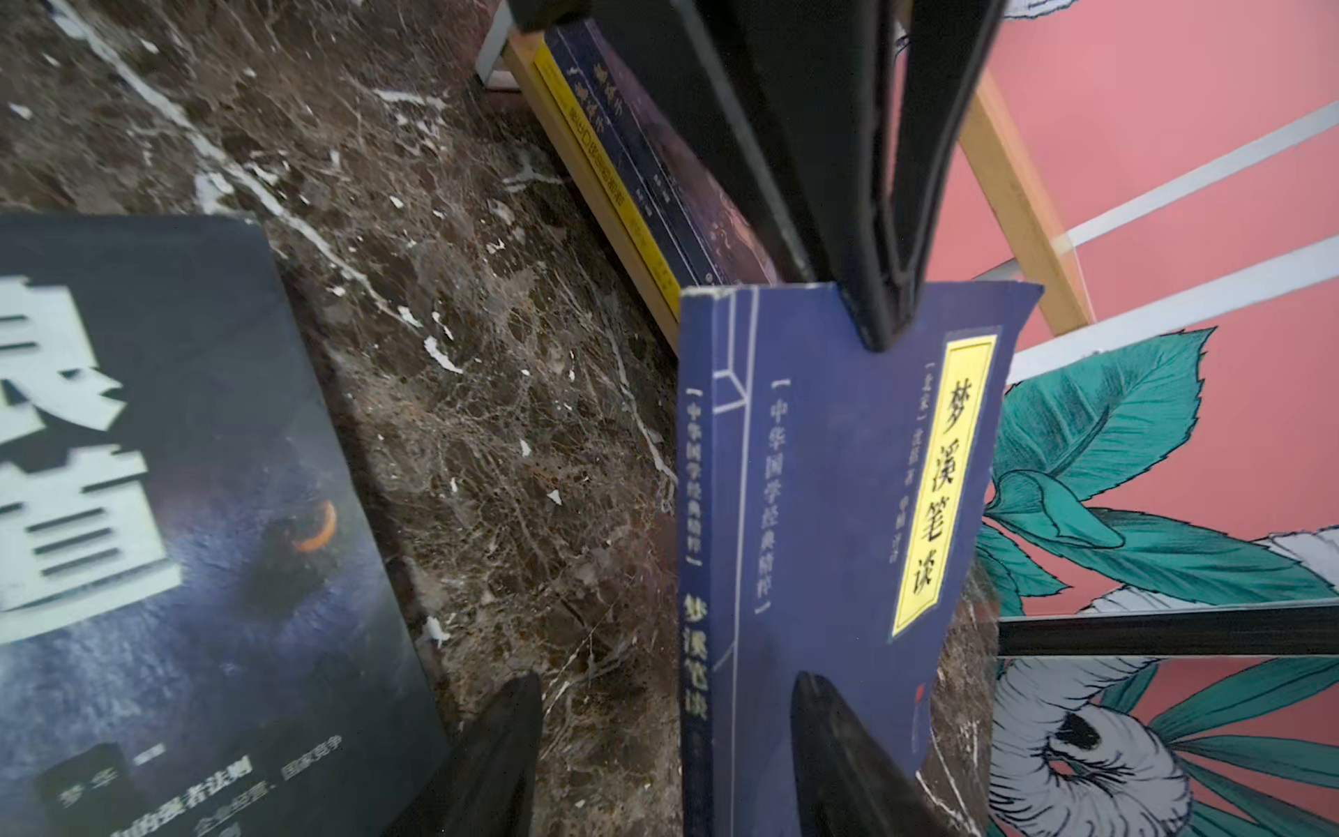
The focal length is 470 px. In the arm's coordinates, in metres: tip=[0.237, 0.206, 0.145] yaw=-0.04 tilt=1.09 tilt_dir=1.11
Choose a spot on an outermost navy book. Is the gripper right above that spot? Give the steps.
Outermost navy book: at (834, 443)
Where the gripper would land: (449, 698)
Error right in the picture ~ 0.022 m
Error up in the picture ~ 0.047 m
Picture right, in the arm's axes = (cos(yaw), sin(yaw)) = (cos(-0.04), sin(-0.04)) = (0.999, -0.040)
Picture up, in the arm's axes = (-sin(yaw), cos(yaw)) = (0.040, 0.999)
Move = error right * picture right + error up * picture up = 0.022 * (0.999, -0.040) + 0.047 * (0.040, 0.999) = (0.024, 0.046) m
Target = tip + move = (0.237, 0.206) + (0.024, 0.046) = (0.261, 0.252) m
Length of the move = sqrt(0.024**2 + 0.046**2) = 0.052 m
Lined up (within 0.02 m)? 0.052 >= 0.02, so no
